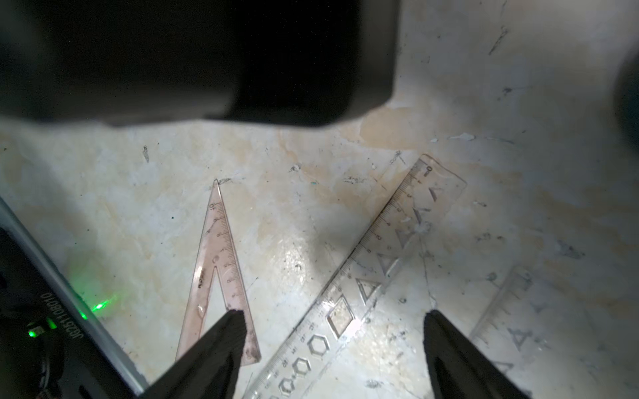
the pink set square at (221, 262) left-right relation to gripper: Left
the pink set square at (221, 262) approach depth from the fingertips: 5.6cm
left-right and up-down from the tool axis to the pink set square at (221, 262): 7.6cm left, then 2.1cm down
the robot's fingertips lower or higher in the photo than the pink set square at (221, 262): Lower
